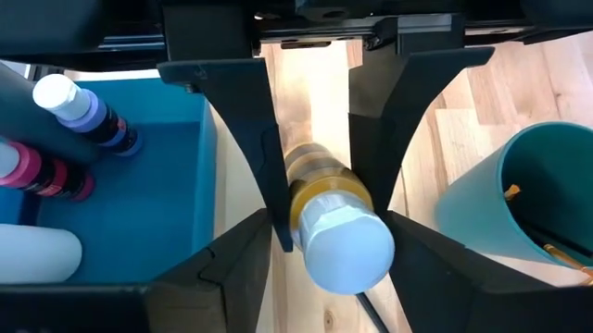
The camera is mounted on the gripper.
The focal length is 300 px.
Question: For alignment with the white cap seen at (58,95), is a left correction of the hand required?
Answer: yes

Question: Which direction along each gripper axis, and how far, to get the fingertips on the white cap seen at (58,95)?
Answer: left: 18.0cm, then up: 3.3cm, then forward: 11.8cm

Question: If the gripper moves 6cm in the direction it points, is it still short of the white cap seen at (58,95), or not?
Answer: yes

